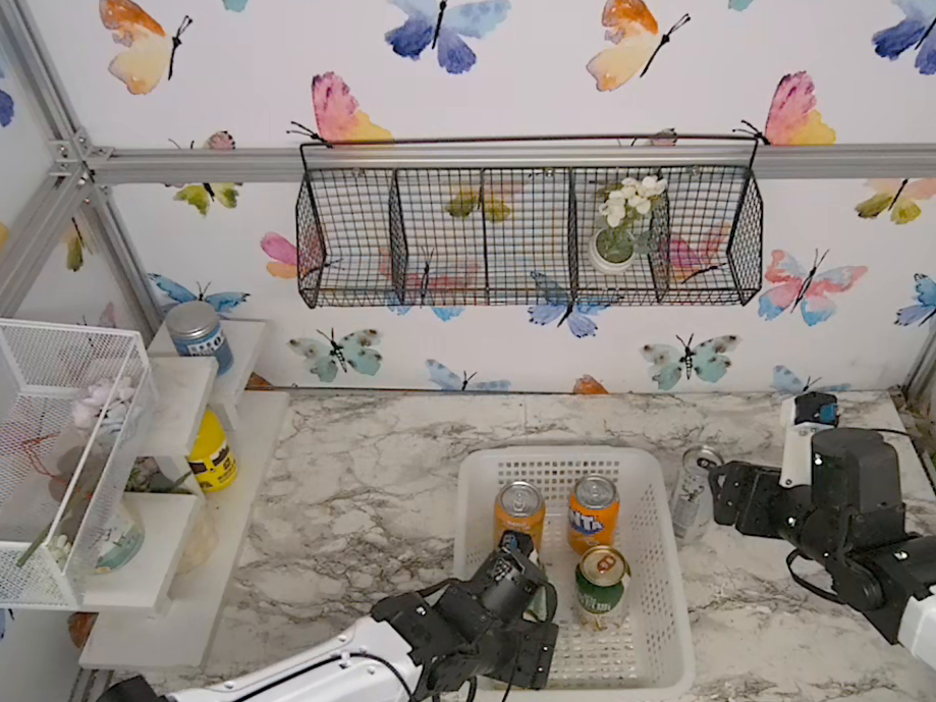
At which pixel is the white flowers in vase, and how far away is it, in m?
(612, 247), 0.974 m
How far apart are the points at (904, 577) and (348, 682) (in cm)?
41.7
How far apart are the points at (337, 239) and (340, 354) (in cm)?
23.5
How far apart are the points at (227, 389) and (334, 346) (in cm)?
22.1
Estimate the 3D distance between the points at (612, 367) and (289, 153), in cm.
56.3
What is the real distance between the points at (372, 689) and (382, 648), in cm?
3.4
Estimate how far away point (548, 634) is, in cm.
78.3
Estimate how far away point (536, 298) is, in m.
1.081
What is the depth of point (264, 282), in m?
1.100
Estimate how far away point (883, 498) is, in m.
0.619
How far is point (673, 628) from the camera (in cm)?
86.8
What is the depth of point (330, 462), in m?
1.144
